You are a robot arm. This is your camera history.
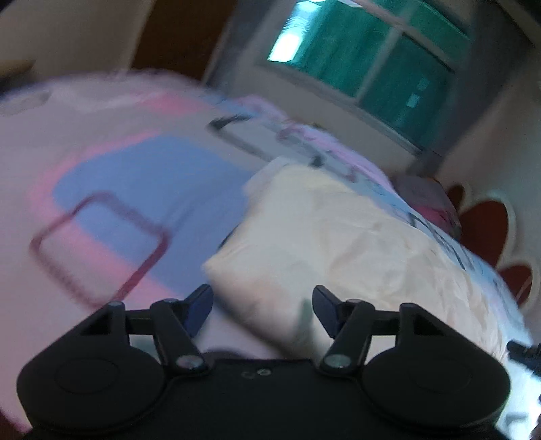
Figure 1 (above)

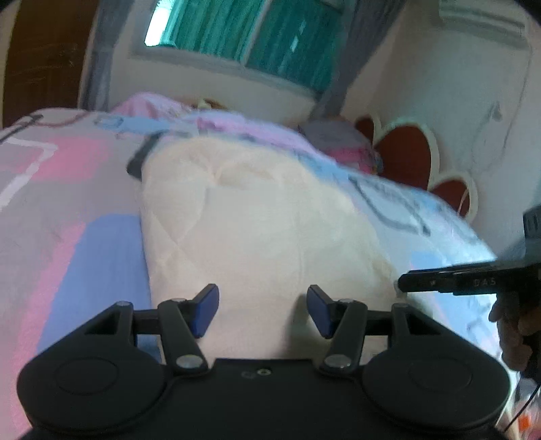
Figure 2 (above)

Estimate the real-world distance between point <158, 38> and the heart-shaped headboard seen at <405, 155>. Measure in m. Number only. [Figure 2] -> 2.040
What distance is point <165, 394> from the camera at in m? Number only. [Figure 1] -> 0.046
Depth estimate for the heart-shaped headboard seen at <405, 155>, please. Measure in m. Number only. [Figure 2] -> 1.591
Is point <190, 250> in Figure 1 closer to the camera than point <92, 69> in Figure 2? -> yes
